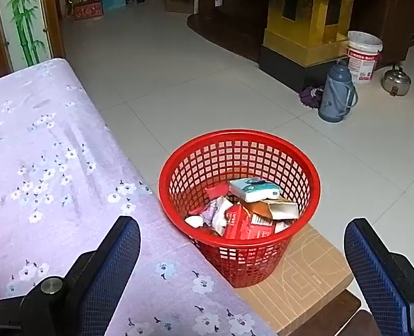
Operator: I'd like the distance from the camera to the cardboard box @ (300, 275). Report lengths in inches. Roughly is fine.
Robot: It's roughly 19 in from the lens.
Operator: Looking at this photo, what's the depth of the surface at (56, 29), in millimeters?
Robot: It's roughly 1114 mm from the lens.
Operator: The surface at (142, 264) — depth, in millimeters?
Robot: 345 mm or so.
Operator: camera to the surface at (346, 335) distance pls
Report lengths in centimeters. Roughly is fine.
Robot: 51 cm.
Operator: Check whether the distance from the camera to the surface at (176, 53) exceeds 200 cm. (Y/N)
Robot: Y
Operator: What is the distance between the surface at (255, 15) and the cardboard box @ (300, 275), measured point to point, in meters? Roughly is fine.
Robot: My estimate is 2.64 m.
